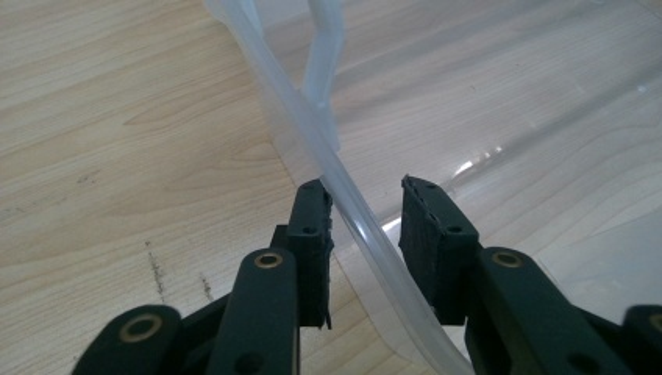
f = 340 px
Q1. quick q: point <441, 130> under 13 cm from the cam?
A1. no

Q2. What's the distance to point <88, 255> from the camera position? [cm] A rough figure will do. Just the number.
A2. 18

Q3. Checking: how far is point <375, 99> from my camera right now? [cm] A rough figure will do. Just the number.
A3. 22

Q4. How far does the camera sit from point <628, 325>? [cm] A rough figure will do. Just the number.
A4. 6

Q5. how far away is point <375, 294> from the camera in this shot
[cm] A rough figure will do. Just the number.
A5. 17

